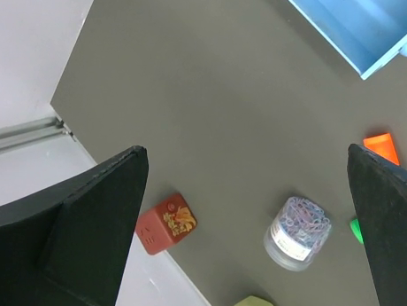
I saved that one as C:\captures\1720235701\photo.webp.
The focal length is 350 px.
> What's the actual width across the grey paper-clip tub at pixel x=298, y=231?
5.6 cm
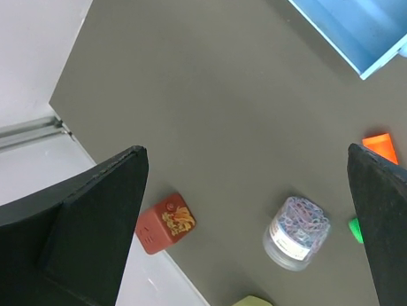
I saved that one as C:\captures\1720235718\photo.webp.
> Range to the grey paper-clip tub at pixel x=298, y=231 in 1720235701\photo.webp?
36.2 cm
